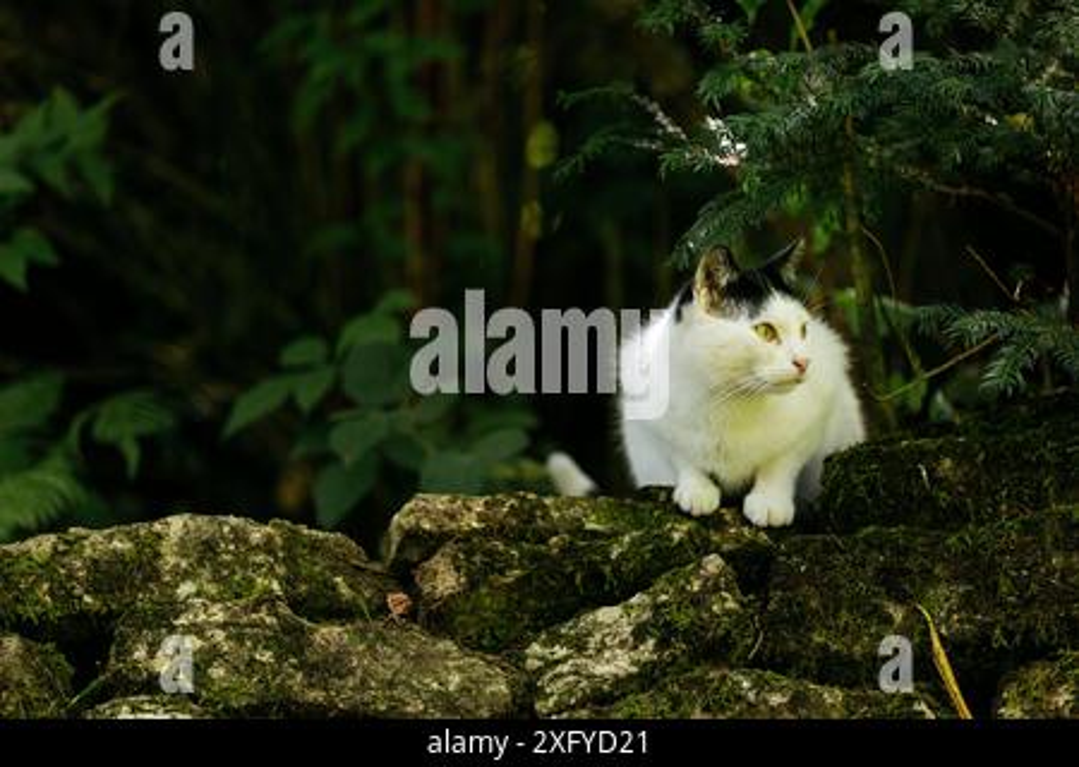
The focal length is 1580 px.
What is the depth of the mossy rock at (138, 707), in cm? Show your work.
Edges: (83, 714), (208, 714)
Actual span: about 21.2 cm
Span in pixels = 208 - 83 = 125 px
Depth = focal length * actual span / span in pixels = 1580 * 21.2 / 125 = 268.0 cm
